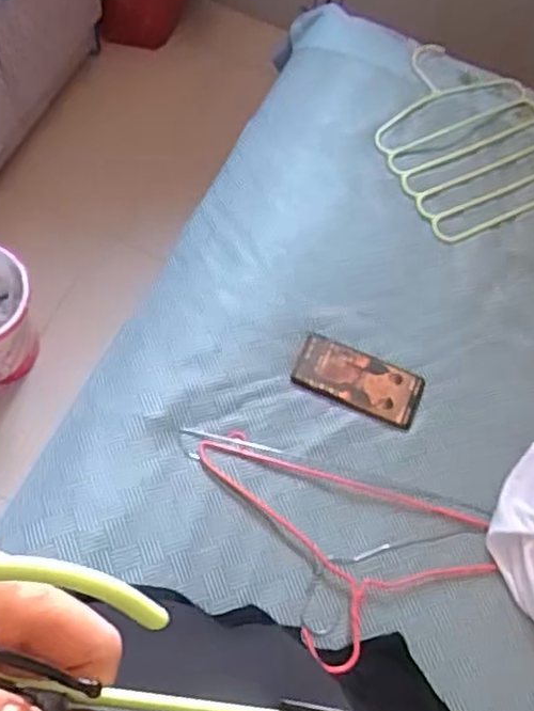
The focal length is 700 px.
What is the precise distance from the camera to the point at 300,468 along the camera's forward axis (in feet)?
2.793

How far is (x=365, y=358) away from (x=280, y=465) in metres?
0.185

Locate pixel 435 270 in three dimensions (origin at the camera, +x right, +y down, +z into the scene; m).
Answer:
(0.229, -0.114, 0.978)

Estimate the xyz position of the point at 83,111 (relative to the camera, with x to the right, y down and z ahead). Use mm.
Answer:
(-408, -539, 1592)

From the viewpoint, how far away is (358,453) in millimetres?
866

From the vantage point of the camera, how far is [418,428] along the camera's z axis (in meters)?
0.887

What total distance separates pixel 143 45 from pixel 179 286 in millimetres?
1009

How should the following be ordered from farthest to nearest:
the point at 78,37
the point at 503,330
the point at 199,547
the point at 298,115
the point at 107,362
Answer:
the point at 78,37 > the point at 298,115 > the point at 503,330 > the point at 107,362 > the point at 199,547

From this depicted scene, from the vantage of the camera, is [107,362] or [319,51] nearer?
[107,362]

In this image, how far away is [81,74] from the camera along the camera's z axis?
5.272ft

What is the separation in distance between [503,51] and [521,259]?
95.4 cm

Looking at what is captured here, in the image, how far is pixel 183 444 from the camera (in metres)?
0.840

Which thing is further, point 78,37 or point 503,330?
point 78,37

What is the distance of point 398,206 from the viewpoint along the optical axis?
1028mm

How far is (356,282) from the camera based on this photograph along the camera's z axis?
957 millimetres

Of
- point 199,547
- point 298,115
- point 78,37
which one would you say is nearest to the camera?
point 199,547

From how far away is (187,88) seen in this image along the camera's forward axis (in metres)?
1.636

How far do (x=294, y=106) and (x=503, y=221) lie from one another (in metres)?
0.357

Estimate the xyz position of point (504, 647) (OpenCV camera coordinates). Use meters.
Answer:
(0.268, 0.330, 0.779)

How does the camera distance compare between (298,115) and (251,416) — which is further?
(298,115)

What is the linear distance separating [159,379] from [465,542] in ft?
1.368

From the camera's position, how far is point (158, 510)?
795mm

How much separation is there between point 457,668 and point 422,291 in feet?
1.563
